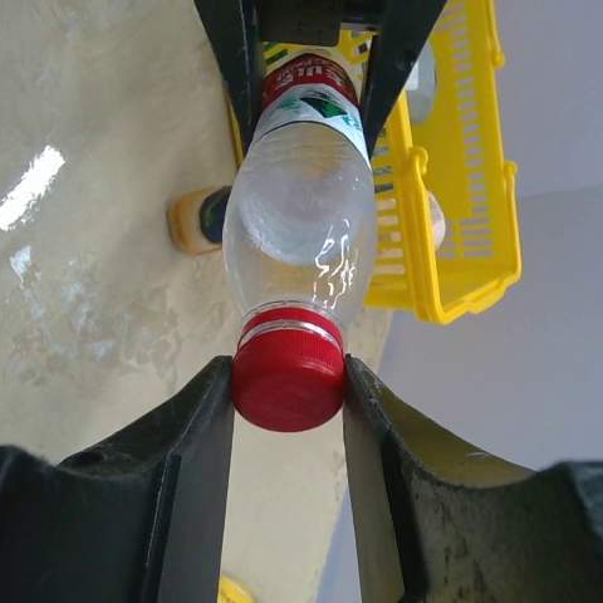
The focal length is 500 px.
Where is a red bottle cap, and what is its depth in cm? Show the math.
Position in the image: (285, 378)
Edges: (288, 307), (288, 431)
Apparent span = 431 - 307 = 124 px
Physical span ≈ 3.4 cm
Depth = focal length × physical span / apparent span = 500 × 3.4 / 124 = 13.7 cm
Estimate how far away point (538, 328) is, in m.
0.748
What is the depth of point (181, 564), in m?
0.076
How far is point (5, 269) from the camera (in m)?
0.386
